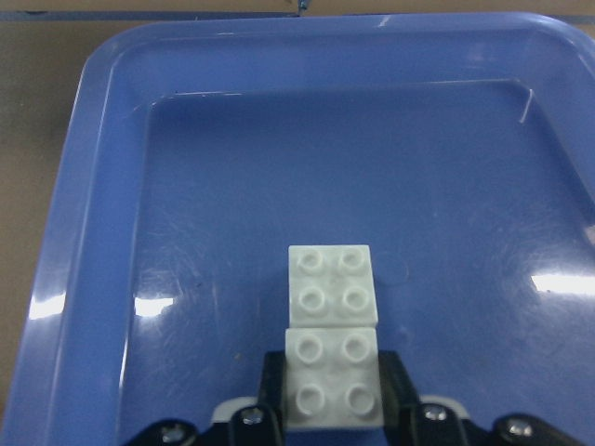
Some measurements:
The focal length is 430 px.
Input: How wide does the hand have to open to take the block at <331, 282>? Round it. Tell me briefly.
Output: 3 cm wide.
Input: Tell me how far into the scene the block at <331, 282> sits, measured from the camera. Round it. Tell me briefly.
Output: 16 cm, roughly.
